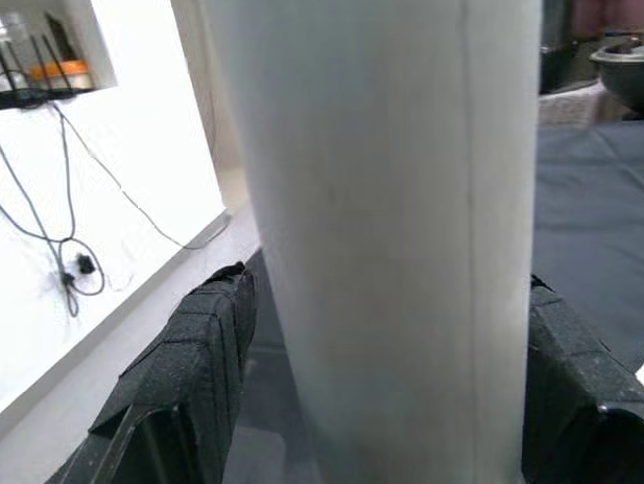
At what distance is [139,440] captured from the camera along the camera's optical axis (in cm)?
5.8

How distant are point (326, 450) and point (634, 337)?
26.4 cm

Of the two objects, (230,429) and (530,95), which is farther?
(230,429)

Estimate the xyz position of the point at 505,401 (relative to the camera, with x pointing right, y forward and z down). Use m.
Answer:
(0.028, 0.065, 0.025)

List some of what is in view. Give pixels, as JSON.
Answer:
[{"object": "leg", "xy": [385, 200]}]

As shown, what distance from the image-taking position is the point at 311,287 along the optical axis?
2.40 inches

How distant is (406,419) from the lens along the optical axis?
6.5 cm

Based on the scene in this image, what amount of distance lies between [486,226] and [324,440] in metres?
0.047

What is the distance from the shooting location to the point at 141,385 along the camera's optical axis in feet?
0.205

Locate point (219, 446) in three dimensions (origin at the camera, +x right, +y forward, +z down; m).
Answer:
(-0.018, 0.072, 0.035)

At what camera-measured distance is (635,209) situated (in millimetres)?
403

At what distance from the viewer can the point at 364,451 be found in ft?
0.228

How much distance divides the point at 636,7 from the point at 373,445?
107.9 cm

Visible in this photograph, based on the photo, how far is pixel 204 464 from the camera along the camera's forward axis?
2.60 inches

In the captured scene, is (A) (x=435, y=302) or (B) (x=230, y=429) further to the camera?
(B) (x=230, y=429)

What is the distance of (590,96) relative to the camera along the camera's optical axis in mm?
887

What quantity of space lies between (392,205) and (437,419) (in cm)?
3.5

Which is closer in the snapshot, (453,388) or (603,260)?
(453,388)
